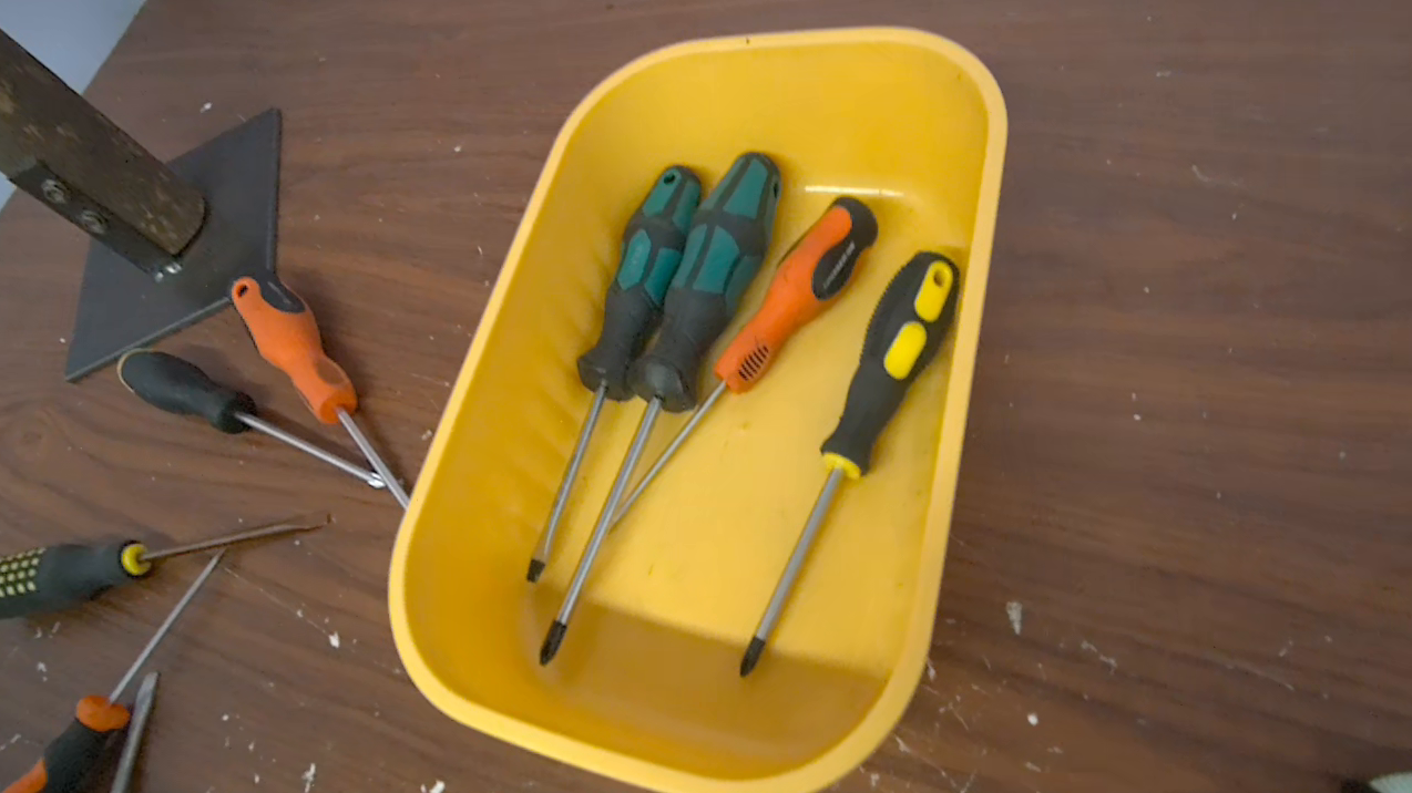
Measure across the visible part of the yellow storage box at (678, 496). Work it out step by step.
Actual size ≈ 24.2 cm
Opposite edges: (631, 784), (755, 36)
Size in pixels = √((755 - 631)² + (784 - 36)²) = 758 px
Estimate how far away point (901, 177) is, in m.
0.299
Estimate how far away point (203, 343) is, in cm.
43.2
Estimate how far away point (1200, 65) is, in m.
0.304
